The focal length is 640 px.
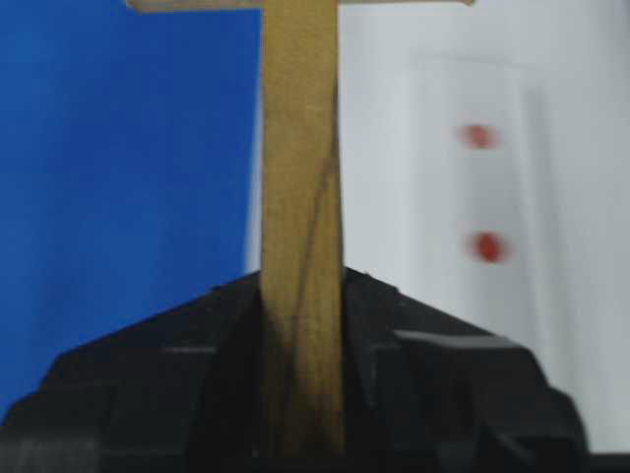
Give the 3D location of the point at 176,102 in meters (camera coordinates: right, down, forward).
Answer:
(-0.077, -0.082, 0.369)

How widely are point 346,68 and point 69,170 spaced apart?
6.74 inches

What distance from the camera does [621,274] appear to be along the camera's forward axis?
1.109 feet

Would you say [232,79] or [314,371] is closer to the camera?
[314,371]

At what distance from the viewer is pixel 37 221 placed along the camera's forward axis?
336 mm

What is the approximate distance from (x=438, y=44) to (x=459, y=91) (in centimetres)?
5.1

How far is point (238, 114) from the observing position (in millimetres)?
369

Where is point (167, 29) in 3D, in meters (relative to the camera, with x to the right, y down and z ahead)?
(-0.087, -0.132, 0.391)

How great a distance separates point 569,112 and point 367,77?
12.1 centimetres

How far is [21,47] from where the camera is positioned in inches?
14.89

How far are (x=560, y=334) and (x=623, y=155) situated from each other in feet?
0.393

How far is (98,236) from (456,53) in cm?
23.8

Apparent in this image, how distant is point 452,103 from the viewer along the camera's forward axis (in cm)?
35.8

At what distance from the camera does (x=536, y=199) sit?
340 millimetres

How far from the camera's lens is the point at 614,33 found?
40.6 cm

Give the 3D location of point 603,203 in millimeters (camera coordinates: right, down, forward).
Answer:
(163, -23, 355)

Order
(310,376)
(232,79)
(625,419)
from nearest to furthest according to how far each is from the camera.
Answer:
(310,376), (625,419), (232,79)

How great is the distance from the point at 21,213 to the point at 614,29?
374 millimetres

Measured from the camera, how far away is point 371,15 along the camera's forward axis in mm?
404

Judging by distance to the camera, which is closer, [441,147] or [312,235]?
[312,235]

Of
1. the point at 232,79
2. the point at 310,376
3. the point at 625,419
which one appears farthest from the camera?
the point at 232,79

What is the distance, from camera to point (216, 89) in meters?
0.375

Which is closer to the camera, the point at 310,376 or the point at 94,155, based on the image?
the point at 310,376
